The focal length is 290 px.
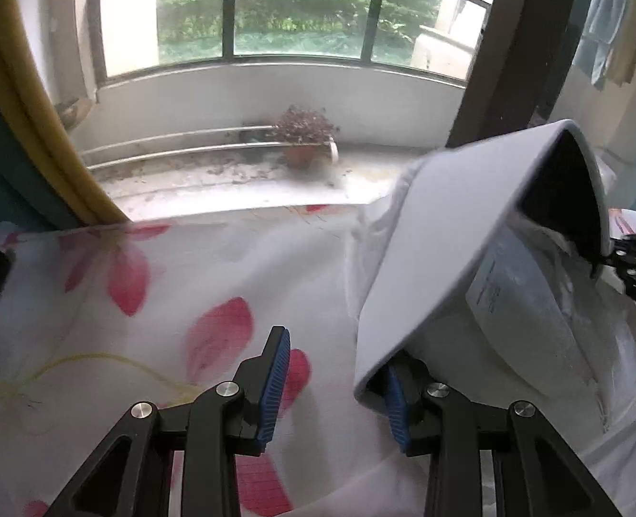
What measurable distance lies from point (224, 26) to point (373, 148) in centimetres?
111.5

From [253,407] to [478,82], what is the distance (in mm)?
288

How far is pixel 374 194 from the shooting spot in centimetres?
139.0

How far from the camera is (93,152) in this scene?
1236 mm

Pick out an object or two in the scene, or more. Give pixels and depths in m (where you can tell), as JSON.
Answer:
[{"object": "bed", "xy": [145, 279], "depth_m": 0.146}, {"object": "large white garment", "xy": [551, 327]}]

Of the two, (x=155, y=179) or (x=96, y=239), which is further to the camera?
(x=155, y=179)

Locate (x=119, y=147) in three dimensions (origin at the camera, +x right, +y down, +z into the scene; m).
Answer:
(-1.109, -0.608, 1.280)

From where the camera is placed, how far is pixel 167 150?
4.540ft

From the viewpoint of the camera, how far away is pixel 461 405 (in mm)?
69

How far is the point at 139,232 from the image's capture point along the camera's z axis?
165 millimetres

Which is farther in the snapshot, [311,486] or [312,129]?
[312,129]

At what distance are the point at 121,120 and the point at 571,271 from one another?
1.79m

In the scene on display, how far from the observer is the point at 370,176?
4.854ft

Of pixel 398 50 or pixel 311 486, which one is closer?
pixel 311 486

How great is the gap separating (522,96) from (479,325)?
210 mm

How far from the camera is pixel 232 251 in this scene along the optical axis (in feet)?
0.55

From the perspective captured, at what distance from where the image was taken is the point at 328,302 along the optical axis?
153 mm

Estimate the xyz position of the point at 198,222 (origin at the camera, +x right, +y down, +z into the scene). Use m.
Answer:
(-0.077, -0.023, 0.178)
